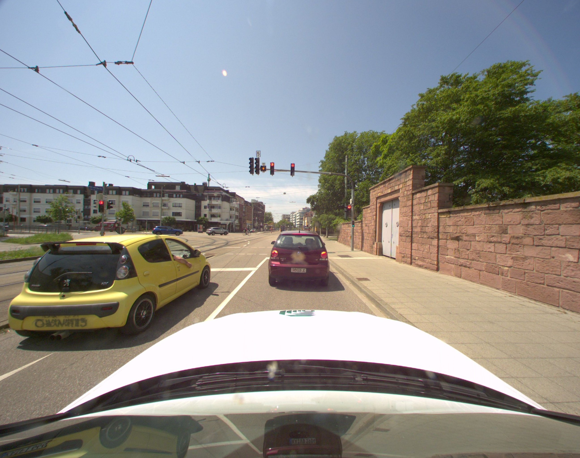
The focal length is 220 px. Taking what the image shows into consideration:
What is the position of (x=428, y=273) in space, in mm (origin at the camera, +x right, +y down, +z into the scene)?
(4118, 1391, 6628)

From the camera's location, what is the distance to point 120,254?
3.18 meters

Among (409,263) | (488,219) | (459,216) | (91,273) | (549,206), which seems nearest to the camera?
(91,273)

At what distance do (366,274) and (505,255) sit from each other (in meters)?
3.15

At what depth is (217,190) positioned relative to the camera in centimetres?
7455

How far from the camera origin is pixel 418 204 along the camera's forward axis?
8.02 meters

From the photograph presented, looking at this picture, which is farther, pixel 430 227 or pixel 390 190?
pixel 390 190

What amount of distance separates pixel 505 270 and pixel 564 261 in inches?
43.4

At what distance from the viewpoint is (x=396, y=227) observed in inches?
406

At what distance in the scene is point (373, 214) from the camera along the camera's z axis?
1263cm

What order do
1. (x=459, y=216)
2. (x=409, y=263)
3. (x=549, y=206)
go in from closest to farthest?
(x=549, y=206), (x=459, y=216), (x=409, y=263)

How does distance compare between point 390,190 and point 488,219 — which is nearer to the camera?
point 488,219

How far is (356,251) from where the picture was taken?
14.2m

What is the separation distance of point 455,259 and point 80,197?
3420 inches

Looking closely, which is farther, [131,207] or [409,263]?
[131,207]

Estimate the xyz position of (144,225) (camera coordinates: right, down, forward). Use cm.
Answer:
(-3767, -51, 5484)

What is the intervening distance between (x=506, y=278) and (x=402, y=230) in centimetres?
452

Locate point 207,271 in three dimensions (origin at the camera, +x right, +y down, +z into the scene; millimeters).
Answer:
(-2247, 1107, 5613)

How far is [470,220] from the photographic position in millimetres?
5686

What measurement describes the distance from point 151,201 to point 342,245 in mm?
66440

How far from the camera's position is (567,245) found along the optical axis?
144 inches

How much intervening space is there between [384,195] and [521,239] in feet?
23.1

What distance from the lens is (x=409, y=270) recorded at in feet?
23.9
